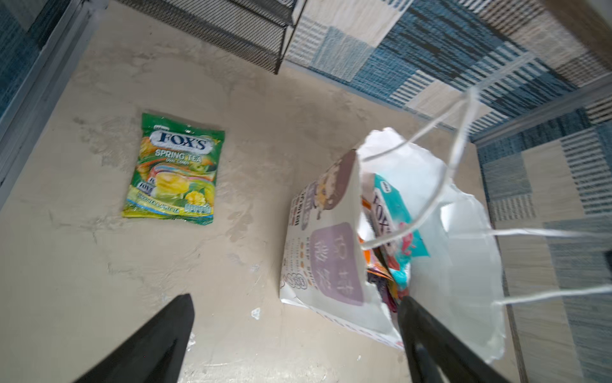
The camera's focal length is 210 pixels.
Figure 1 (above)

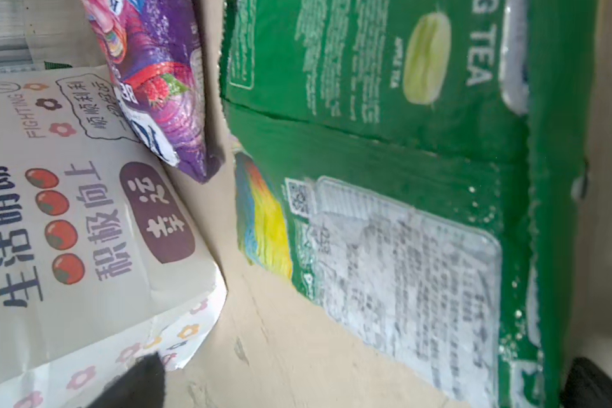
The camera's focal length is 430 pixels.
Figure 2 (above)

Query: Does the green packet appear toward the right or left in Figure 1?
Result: left
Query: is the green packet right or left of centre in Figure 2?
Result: right
